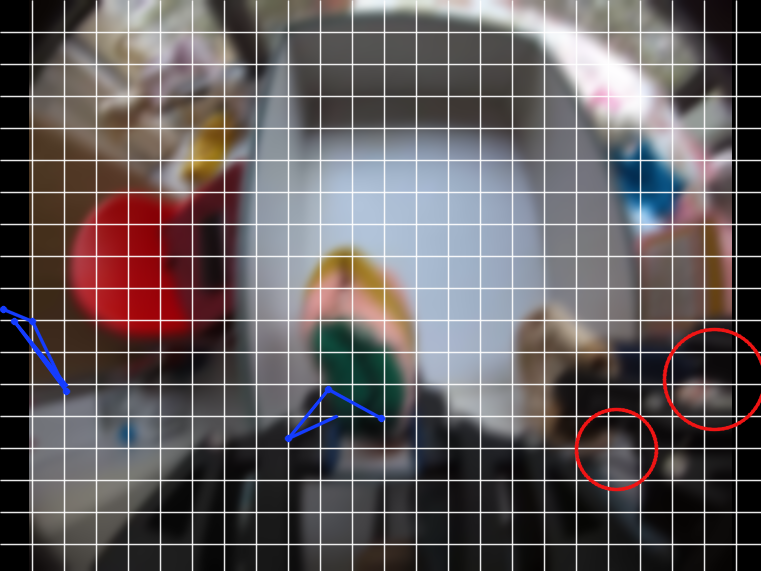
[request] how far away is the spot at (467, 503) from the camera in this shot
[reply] I'd say 46 millimeters.
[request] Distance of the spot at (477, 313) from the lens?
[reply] 192 millimeters or so.
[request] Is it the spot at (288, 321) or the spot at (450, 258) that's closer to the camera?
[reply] Going with the spot at (288, 321).
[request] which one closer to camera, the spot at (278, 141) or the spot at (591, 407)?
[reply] That's the spot at (591, 407).
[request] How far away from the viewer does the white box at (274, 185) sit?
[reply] The white box at (274, 185) sits about 137 millimeters away.
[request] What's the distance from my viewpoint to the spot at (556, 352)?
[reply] Somewhere near 93 millimeters.
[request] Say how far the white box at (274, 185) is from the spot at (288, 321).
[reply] It's about 81 millimeters.
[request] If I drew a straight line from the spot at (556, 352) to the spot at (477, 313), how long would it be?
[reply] Roughly 100 millimeters in a straight line.
